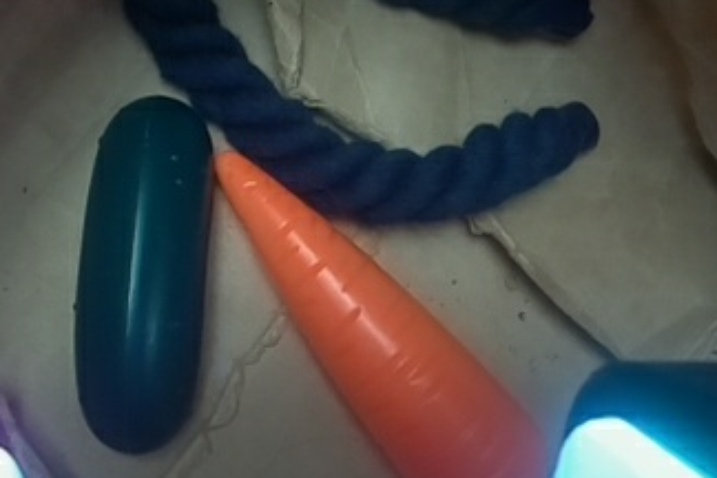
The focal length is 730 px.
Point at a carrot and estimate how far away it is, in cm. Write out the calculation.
Position in the image: (459, 439)
Opposite edges: (328, 378), (410, 296)
Span in the image = sqrt((410 - 328)^2 + (378 - 296)^2) = 116 px
Physical span: about 2.4 cm
Depth = focal length * physical span / span in the image = 730 * 2.4 / 116 = 15.1 cm
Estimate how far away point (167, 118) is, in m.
0.156
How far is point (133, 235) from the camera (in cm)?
14.5
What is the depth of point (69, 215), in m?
0.164
